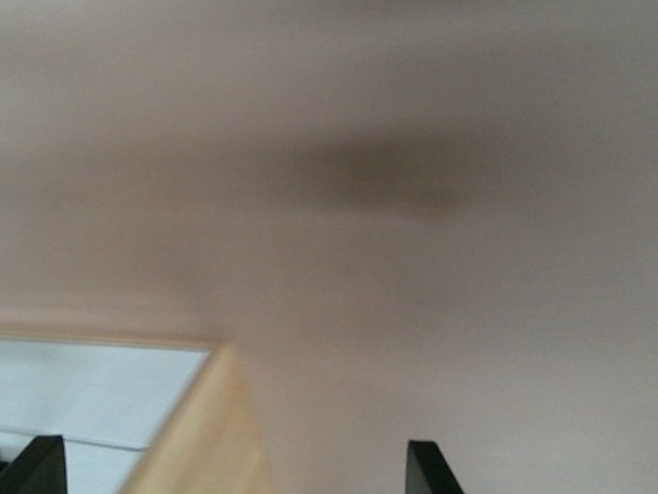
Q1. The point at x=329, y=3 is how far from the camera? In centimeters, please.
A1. 30.9 cm

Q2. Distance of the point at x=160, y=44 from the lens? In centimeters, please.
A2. 34.2 cm

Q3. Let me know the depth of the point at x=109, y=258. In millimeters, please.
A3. 442 mm

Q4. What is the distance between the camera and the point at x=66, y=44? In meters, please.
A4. 0.357 m

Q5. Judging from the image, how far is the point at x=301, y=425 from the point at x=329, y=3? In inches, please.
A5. 13.0 in

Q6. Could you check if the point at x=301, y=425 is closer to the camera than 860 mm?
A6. Yep

